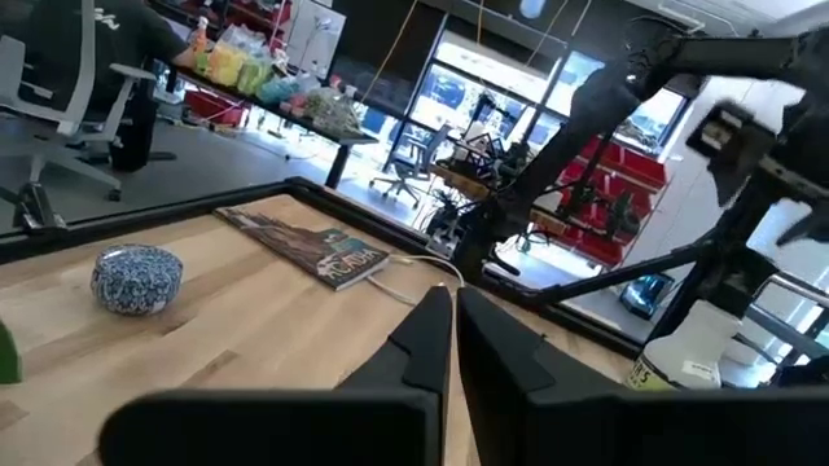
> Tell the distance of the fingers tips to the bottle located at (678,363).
38.1 centimetres
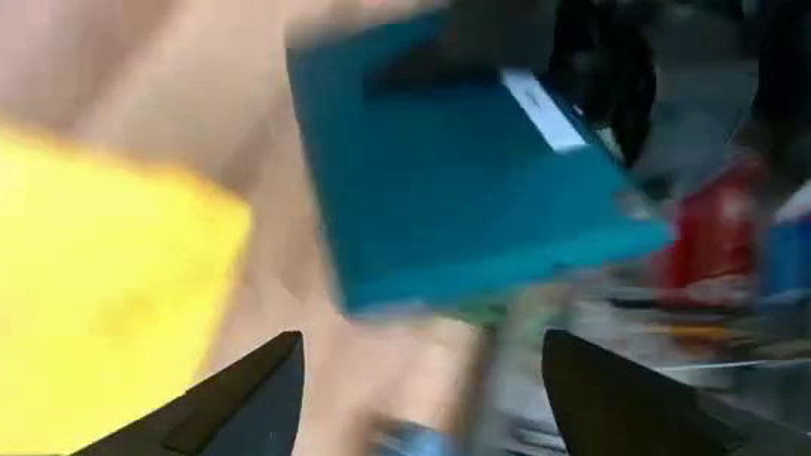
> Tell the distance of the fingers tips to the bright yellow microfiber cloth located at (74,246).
19.3 centimetres
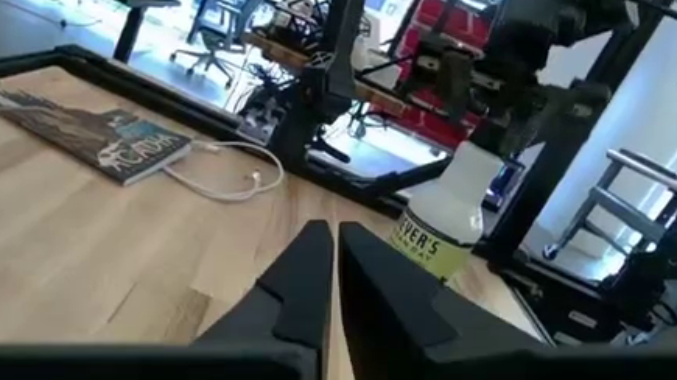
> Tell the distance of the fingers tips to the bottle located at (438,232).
33.2 centimetres
